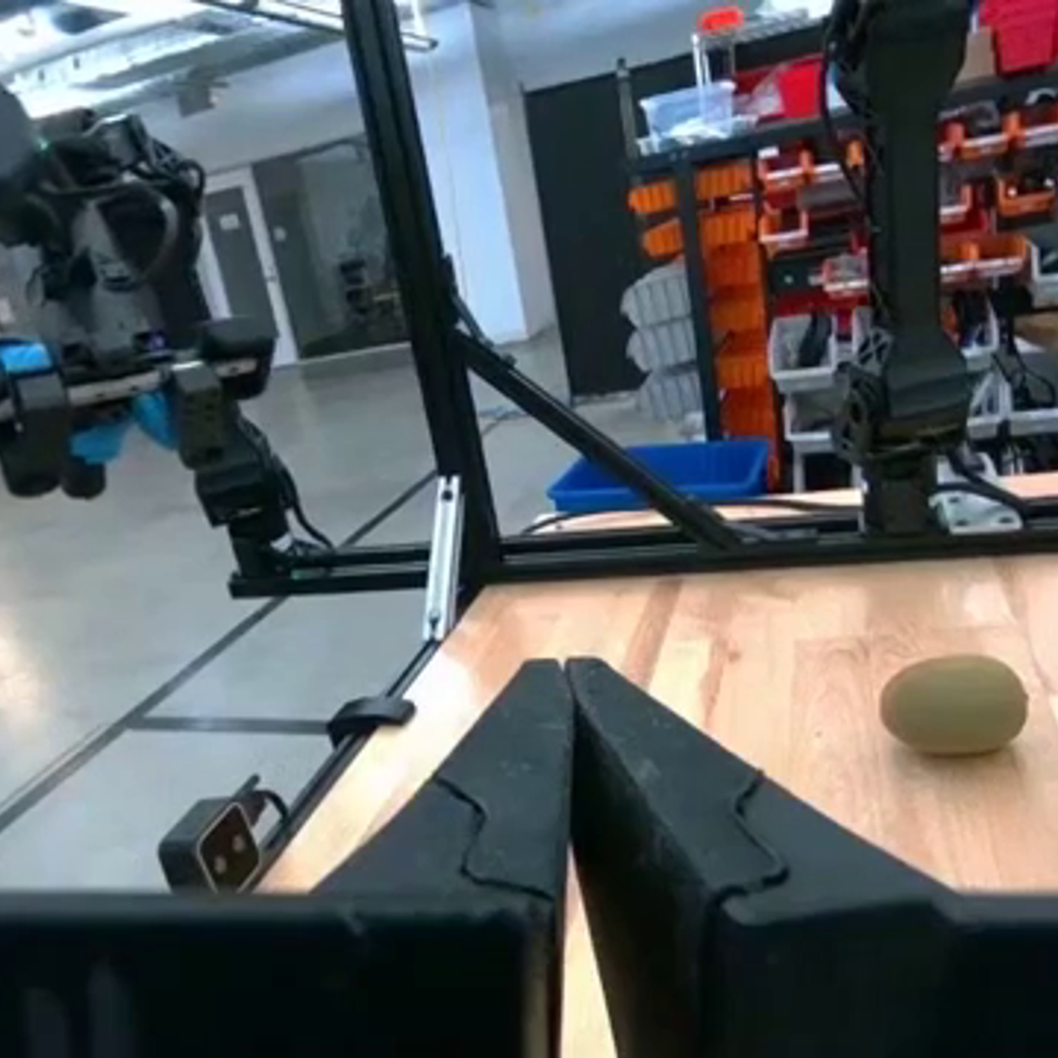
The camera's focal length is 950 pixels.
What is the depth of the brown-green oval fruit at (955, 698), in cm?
50.9
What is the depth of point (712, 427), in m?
2.732
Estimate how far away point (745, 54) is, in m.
3.656
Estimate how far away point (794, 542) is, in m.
0.780
